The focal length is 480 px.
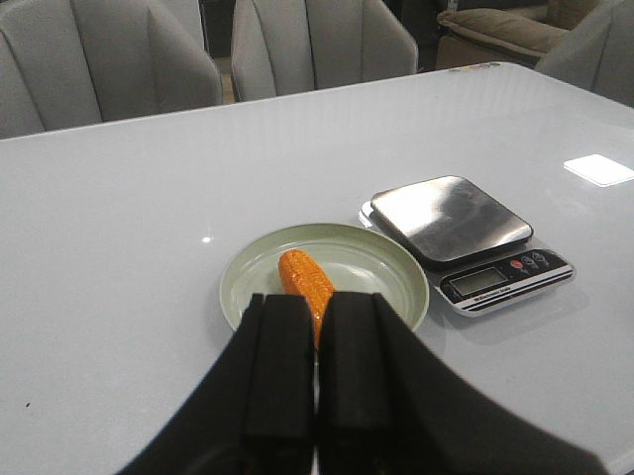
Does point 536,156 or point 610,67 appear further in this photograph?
point 610,67

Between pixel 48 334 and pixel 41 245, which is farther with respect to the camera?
pixel 41 245

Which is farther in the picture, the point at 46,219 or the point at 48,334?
the point at 46,219

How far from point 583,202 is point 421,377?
2.122 ft

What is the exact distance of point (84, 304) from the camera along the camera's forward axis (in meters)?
0.484

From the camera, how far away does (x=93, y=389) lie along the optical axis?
40.2 centimetres

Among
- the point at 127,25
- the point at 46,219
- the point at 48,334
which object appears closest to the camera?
the point at 48,334

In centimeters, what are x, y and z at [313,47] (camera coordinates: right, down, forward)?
(-1.1, -43.8, 126.6)

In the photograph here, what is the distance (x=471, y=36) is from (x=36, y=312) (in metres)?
1.752

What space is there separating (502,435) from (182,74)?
1.117 metres

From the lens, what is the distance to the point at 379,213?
1.800 feet

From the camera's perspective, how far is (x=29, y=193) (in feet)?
2.166

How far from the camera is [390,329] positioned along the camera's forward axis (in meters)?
0.096

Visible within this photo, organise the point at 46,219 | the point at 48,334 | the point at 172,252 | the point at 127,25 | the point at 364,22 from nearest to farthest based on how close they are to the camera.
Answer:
the point at 48,334 → the point at 172,252 → the point at 46,219 → the point at 127,25 → the point at 364,22

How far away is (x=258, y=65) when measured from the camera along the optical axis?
115.9 cm

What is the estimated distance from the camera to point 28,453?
356mm

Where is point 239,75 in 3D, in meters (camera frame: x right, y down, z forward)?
(-0.179, -0.319, 1.110)

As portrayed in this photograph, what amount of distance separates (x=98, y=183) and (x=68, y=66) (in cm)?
50.6

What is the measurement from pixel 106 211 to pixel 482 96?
71.6cm

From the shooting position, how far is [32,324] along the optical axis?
46.2 cm

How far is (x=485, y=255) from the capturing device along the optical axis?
496 millimetres

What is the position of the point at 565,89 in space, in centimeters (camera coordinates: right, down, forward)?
(49.8, -25.4, 98.6)

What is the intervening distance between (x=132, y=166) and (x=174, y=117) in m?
0.189
